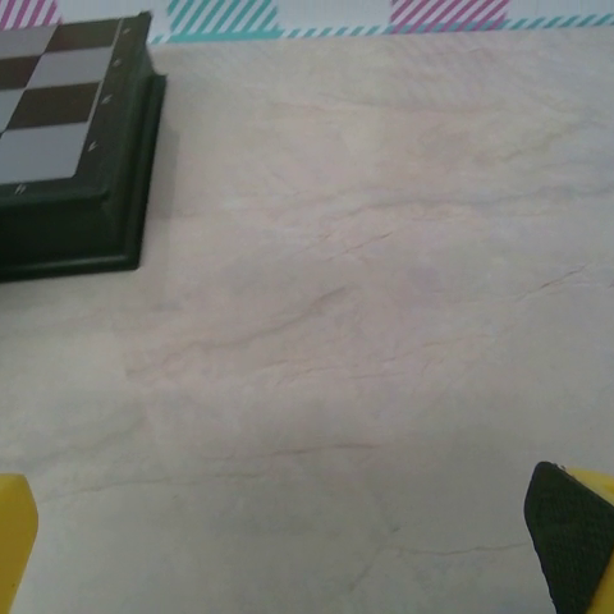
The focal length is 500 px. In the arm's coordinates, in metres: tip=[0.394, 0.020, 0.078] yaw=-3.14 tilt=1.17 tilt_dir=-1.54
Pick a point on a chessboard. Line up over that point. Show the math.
Chessboard: at (17, 133)
Where the gripper would land: (296, 581)
Offset right in the picture: about -0.123 m
Offset up in the picture: about 0.177 m
Picture right, in the arm's axes = (cos(yaw), sin(yaw)) = (cos(-3.14), sin(-3.14)) = (-1.000, -0.002)
Picture up, in the arm's axes = (-sin(yaw), cos(yaw)) = (0.002, -1.000)
Move = offset right * picture right + offset up * picture up = -0.123 * (-1.000, -0.002) + 0.177 * (0.002, -1.000) = (0.123, -0.177) m
Goal = tip + move = (0.394, 0.020) + (0.123, -0.177) = (0.517, -0.157) m
Distance to move = sqrt(0.123^2 + (-0.177)^2) = 0.216 m
Already lined up (within 0.02 m)? 0.216 >= 0.02, so no
